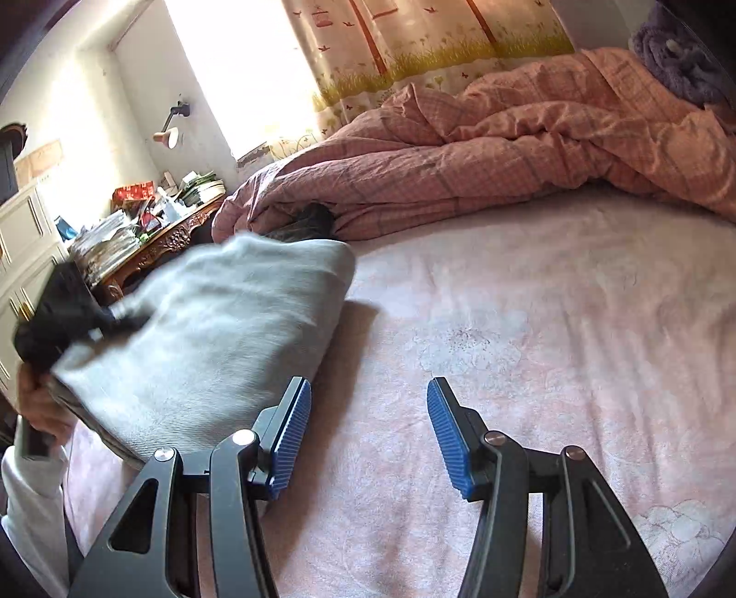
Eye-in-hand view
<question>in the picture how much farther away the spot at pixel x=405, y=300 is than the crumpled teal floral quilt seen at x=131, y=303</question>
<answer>no crumpled teal floral quilt visible</answer>
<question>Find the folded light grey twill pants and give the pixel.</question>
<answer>x=207, y=322</answer>
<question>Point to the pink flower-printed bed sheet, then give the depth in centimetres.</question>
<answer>x=529, y=322, 17.3 cm</answer>
